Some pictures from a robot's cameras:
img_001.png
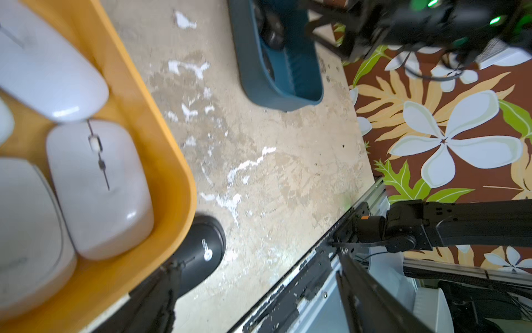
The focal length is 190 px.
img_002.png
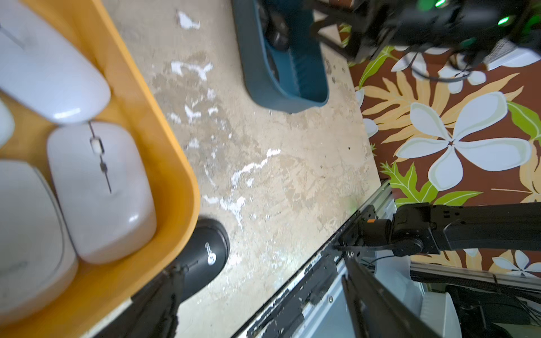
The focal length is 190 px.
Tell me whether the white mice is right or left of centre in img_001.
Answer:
left
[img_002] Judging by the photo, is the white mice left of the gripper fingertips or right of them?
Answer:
left
